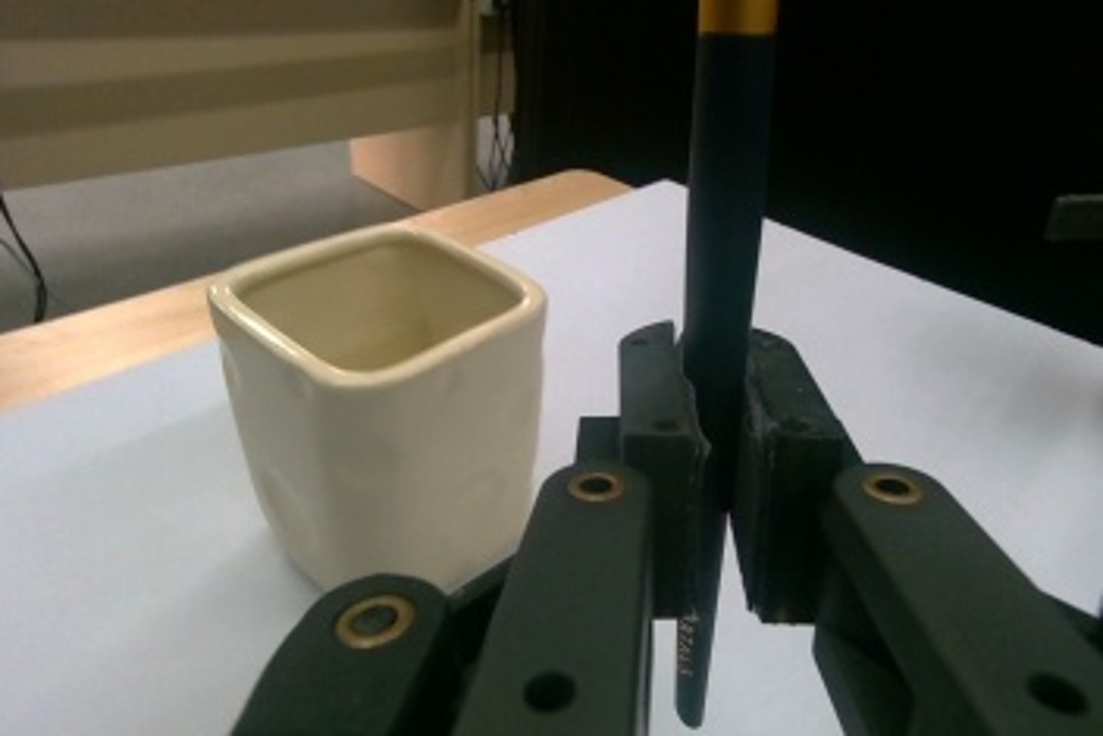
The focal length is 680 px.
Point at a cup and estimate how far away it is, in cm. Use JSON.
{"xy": [380, 327], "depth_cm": 25.8}
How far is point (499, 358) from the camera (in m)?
0.205
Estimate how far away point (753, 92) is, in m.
0.077
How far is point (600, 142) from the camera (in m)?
1.392
